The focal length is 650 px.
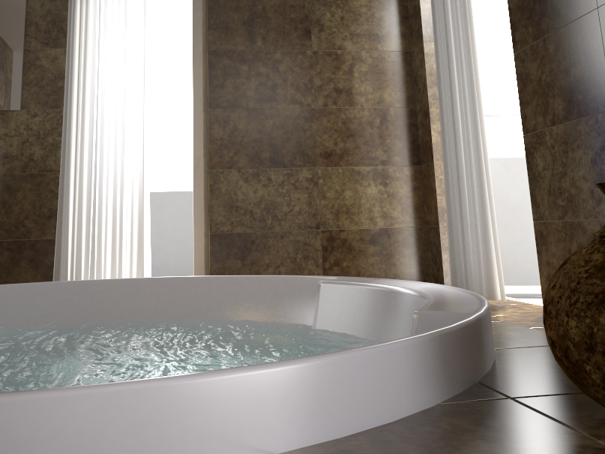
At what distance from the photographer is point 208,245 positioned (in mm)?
3825

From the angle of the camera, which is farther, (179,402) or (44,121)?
(44,121)

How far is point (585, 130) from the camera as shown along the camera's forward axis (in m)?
2.34

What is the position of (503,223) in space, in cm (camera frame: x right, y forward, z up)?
(110, 368, 3)

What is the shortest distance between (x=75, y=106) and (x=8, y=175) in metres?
0.51

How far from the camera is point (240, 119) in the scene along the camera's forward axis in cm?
374

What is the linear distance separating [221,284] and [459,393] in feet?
4.59

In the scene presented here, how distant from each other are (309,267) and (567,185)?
5.46 ft

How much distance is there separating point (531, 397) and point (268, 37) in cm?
319

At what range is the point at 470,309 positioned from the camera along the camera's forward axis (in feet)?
3.86

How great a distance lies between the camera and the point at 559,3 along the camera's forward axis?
239cm

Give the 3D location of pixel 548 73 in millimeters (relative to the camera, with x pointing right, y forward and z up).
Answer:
(968, 2521, 599)

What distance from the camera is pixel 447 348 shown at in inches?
37.2

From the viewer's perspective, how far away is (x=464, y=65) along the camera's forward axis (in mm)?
3174

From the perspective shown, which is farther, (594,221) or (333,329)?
(594,221)

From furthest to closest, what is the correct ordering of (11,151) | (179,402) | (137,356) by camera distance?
(11,151) > (137,356) > (179,402)

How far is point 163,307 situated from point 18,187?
1729mm

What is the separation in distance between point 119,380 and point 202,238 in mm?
2491

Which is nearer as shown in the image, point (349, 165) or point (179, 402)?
point (179, 402)

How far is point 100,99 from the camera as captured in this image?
3.56 metres

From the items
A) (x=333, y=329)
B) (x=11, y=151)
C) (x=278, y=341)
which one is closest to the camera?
(x=278, y=341)

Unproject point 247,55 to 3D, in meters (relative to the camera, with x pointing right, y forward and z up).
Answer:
(-0.33, 3.76, 1.01)

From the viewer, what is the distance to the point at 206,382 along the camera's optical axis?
2.27 ft
